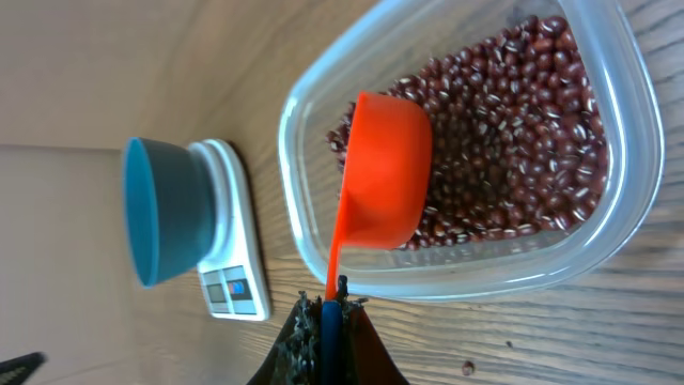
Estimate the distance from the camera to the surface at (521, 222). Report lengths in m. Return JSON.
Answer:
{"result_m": 0.148}
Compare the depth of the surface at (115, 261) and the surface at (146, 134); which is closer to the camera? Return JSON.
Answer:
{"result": "surface at (146, 134)"}
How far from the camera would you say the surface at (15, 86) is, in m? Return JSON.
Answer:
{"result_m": 0.612}
